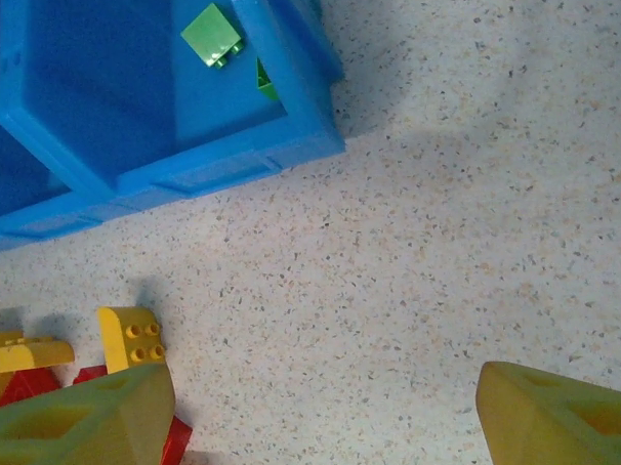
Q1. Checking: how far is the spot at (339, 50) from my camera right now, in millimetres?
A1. About 260 millimetres.

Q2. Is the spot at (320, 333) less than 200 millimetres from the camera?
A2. Nope

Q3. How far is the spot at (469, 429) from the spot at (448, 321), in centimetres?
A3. Approximately 5.3 centimetres.

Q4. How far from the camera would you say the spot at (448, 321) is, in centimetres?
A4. It's roughly 20.7 centimetres from the lens.

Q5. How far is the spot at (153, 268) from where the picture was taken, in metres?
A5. It's roughly 0.302 metres from the lens.

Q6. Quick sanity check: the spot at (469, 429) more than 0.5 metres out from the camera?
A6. Nope

